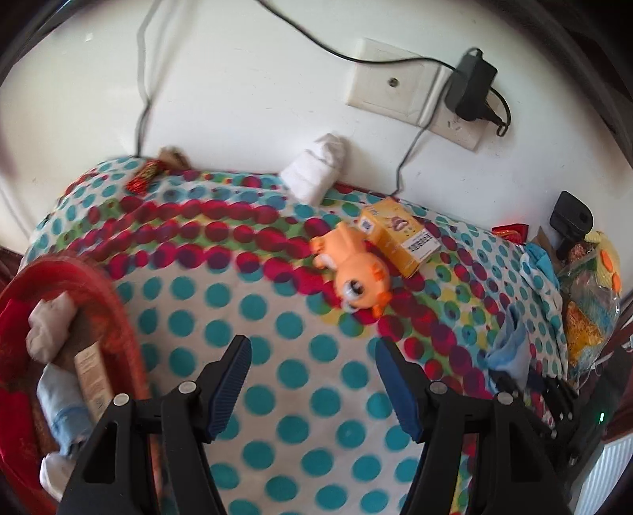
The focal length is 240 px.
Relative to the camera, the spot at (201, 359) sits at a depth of 18cm.
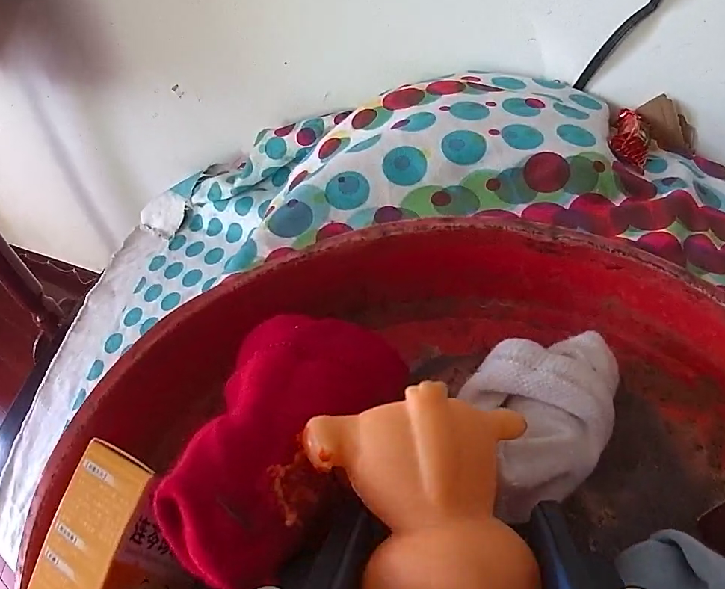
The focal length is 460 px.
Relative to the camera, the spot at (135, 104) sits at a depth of 56cm.
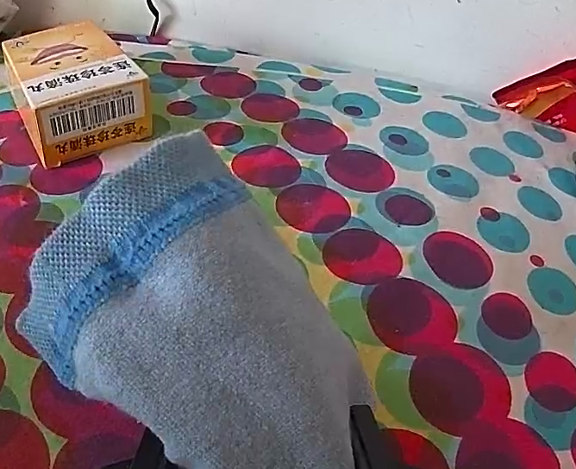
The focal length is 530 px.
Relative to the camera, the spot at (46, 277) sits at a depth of 8cm.
